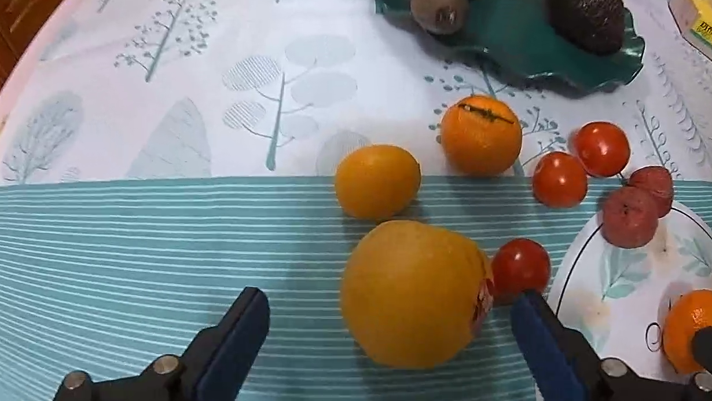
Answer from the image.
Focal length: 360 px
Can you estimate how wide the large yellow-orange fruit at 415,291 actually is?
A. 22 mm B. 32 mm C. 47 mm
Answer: C. 47 mm
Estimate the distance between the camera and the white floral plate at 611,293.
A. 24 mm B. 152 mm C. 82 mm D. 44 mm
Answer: B. 152 mm
